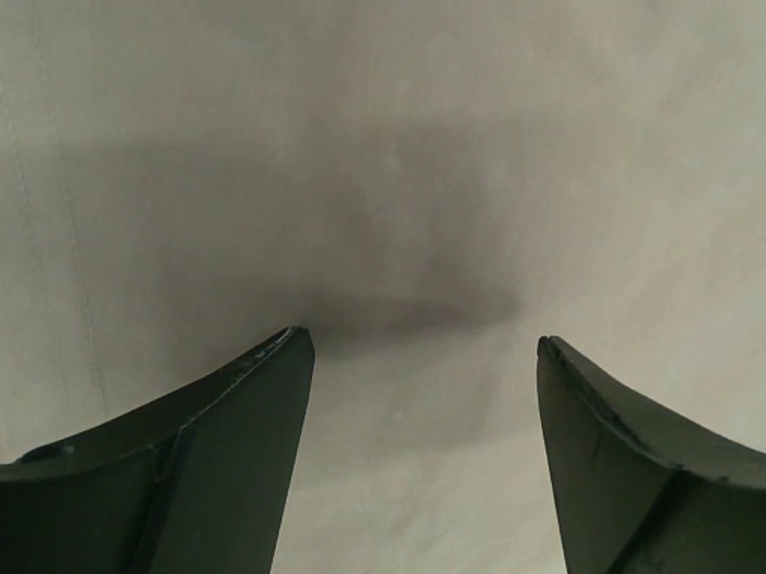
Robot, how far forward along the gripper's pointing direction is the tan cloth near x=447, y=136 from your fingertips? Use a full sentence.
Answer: Along the tool axis, the tan cloth near x=447, y=136 sits beyond the tool tip by 3.4 centimeters.
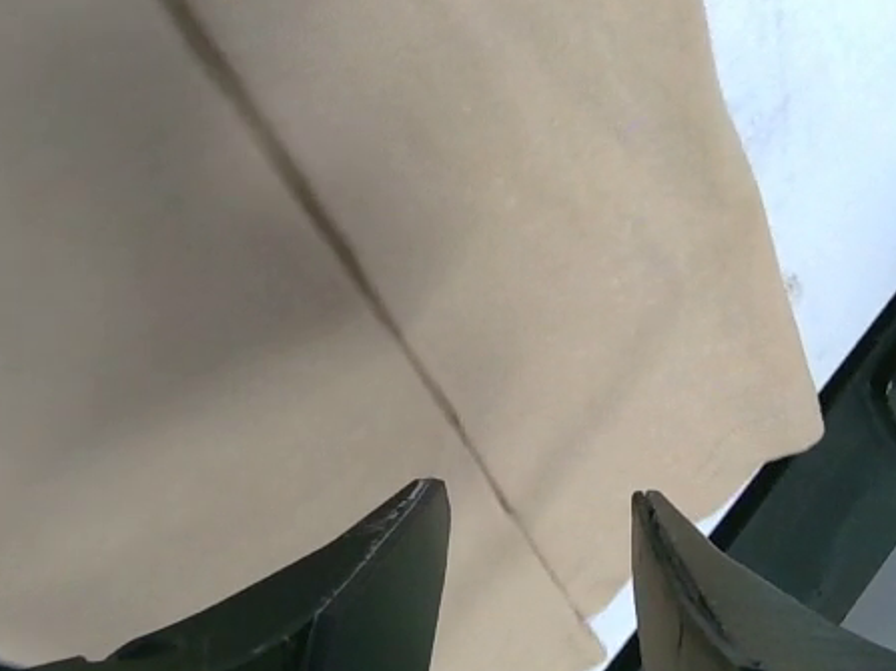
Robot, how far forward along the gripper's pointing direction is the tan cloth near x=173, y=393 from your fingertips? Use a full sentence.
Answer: Along the tool axis, the tan cloth near x=173, y=393 sits beyond the tool tip by 2.5 centimeters.
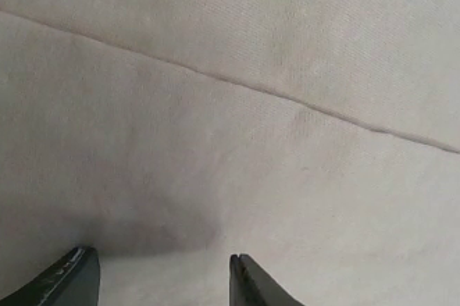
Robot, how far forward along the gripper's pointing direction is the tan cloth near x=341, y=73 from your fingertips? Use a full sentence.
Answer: Along the tool axis, the tan cloth near x=341, y=73 sits beyond the tool tip by 4.6 centimeters.
